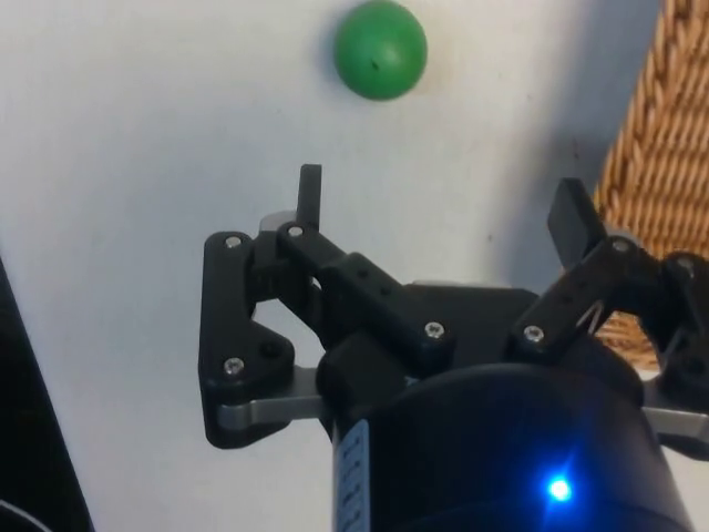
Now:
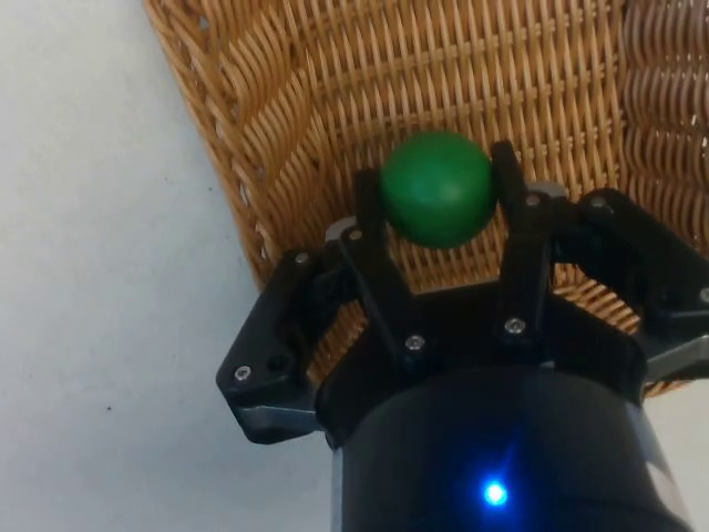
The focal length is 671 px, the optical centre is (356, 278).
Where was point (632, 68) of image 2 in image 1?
out of view
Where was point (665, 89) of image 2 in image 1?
out of view
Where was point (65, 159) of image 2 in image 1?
[433, 17]
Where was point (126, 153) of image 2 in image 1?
[489, 34]
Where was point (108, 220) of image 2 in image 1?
[429, 87]
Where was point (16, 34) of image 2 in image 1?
out of view
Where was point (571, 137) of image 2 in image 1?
out of view
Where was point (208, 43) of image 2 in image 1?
out of view
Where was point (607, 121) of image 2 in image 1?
out of view
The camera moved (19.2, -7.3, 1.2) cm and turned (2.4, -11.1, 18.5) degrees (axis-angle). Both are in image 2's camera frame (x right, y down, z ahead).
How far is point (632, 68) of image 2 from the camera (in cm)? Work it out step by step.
In image 1: out of view, so can't triangulate
Depth ≈ 27.1 cm
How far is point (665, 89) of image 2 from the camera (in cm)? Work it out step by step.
In image 1: out of view, so can't triangulate
Depth ≈ 25.6 cm
